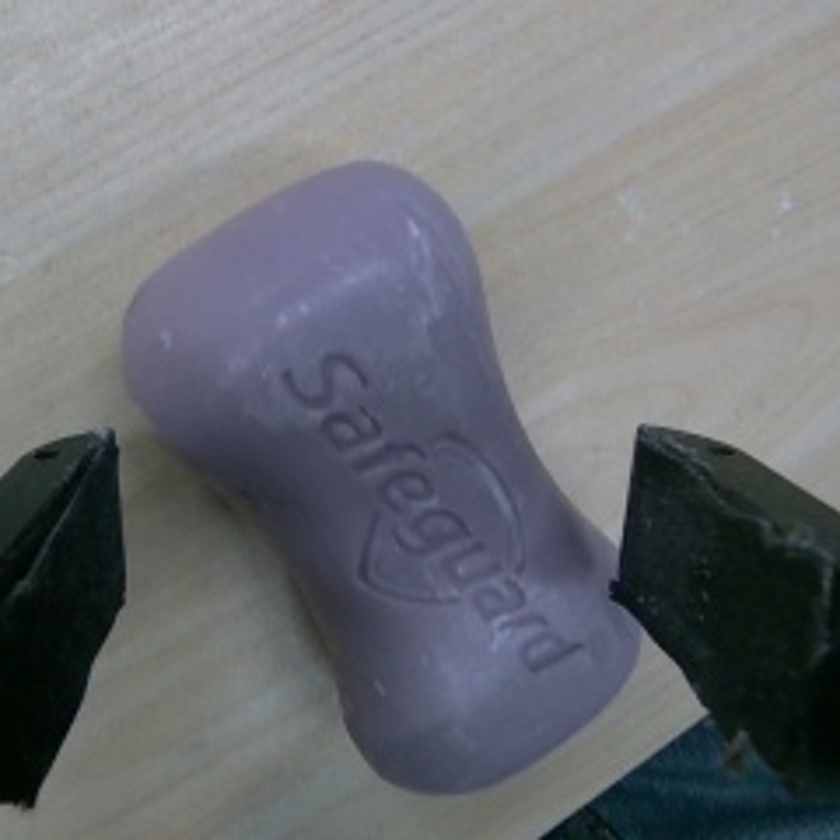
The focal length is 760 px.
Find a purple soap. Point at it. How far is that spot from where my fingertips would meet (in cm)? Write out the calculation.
Where the fingertips would meet: at (384, 463), depth ≈ 11.2 cm
Purple soap: at (386, 481), depth ≈ 10.3 cm
Forward = object depth − fingertip depth = 10.3 − 11.2 = -0.9 cm
Right of the fingertips ≈ -0.1 cm
Down from the fingertips ≈ 0.2 cm
Straight-line distance = √(forward² + right² + down²) = √((-0.9)² + (-0.1)² + 0.2²) = 0.9 cm
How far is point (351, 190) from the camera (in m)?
0.103
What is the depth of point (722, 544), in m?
0.077
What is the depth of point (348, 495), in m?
0.103
